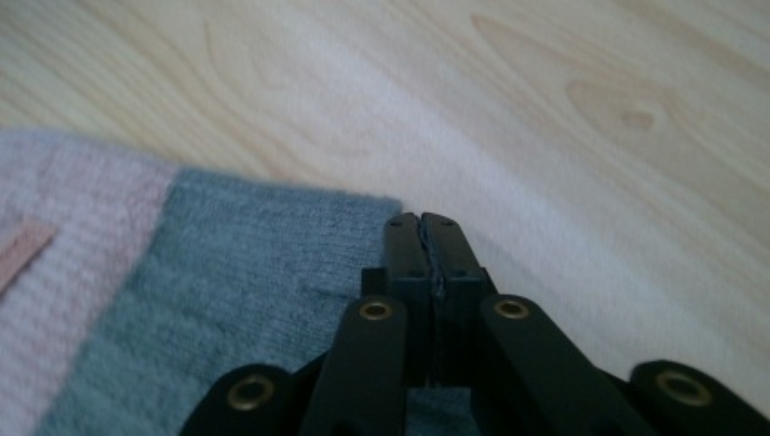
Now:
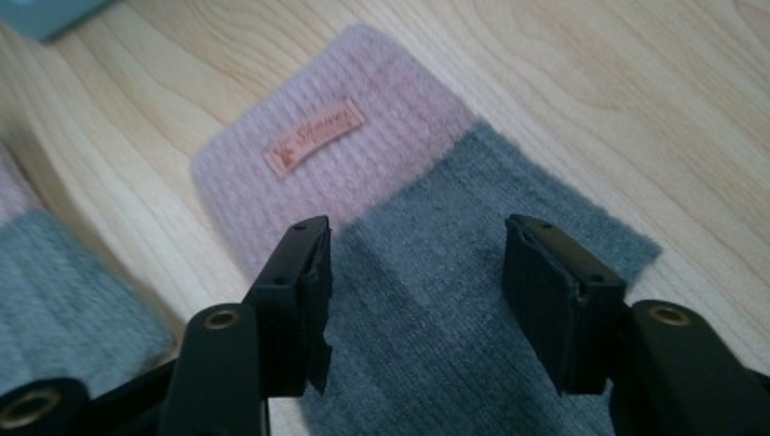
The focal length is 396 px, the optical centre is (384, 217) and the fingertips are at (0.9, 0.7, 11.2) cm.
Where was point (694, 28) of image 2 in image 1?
[437, 51]
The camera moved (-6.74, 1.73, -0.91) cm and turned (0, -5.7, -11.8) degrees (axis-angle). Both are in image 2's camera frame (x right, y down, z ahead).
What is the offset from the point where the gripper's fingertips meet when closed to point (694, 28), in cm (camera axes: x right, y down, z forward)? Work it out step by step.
In image 1: (437, 51)
Lens distortion: small
With the camera's turn undone = (437, 51) rotated by (0, 5.7, 11.8) degrees = (511, 66)
Parallax in x = 511 - 694 = -183 px
Pixels from centre = 511 - 384 = 127 px
Depth = (focal length × move right - pixels from centre × move ahead) / parallax = (396 × (-6.74) - 127 × (-0.91)) / (-183) = (-2669.04 - (-115.57)) / (-183) = -2553.47 / (-183) = 14.0 cm
Right of the camera = (x - centre x) × depth / focal length = (694 - 384) × 14.0 / 396 = 11.0 cm
Down from the camera = (y - centre y) × depth / focal length = (28 - 217) × 14.0 / 396 = -6.7 cm
Offset = (right, down, depth) - fingertips = (11.0, -6.7, 14.0) - (0.9, 0.7, 11.2) = (10.1, -7.4, 2.8) cm
Between the fingers? no
